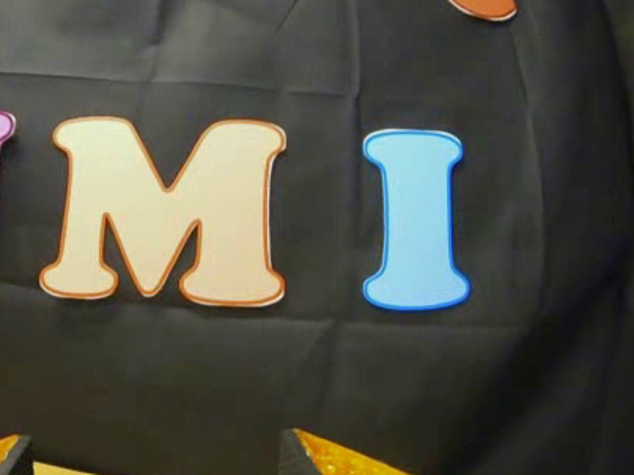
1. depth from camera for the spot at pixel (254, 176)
74.4 centimeters.
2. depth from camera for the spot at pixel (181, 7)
79.6 centimeters.
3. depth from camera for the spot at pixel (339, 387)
72.5 centimeters.
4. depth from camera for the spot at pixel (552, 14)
88.7 centimeters.
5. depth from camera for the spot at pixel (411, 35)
83.5 centimeters.
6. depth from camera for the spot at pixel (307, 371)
72.1 centimeters.
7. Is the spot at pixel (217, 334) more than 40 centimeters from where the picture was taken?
Yes.
